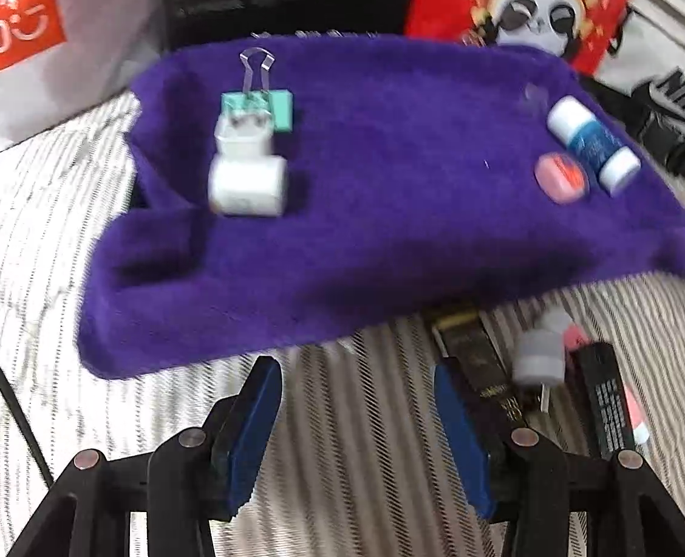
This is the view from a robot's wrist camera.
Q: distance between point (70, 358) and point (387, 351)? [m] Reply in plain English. Roughly 0.144 metres in a straight line.
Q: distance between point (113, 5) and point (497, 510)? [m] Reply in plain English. Roughly 0.335 metres in a straight line.
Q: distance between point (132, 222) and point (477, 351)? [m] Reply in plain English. Roughly 0.148 metres in a straight line.
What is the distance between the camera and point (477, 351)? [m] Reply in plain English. The depth is 0.142 metres.
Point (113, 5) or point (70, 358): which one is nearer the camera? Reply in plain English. Point (70, 358) is nearer the lens.
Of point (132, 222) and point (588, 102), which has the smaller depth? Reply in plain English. I'd say point (132, 222).
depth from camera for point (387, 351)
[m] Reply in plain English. That's 0.150 metres.
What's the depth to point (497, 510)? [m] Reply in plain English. It's roughly 0.061 metres from the lens.
